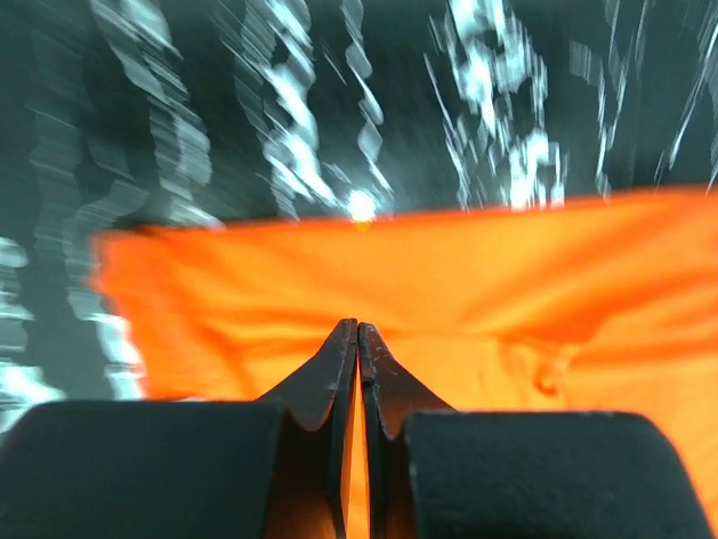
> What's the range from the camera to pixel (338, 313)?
24.4 centimeters
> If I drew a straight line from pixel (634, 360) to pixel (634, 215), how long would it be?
10.0 centimeters
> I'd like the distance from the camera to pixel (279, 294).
23.4 centimeters
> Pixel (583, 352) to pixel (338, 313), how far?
16.4 centimeters
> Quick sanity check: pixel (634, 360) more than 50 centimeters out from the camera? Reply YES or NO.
NO
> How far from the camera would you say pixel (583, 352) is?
28.4 centimeters
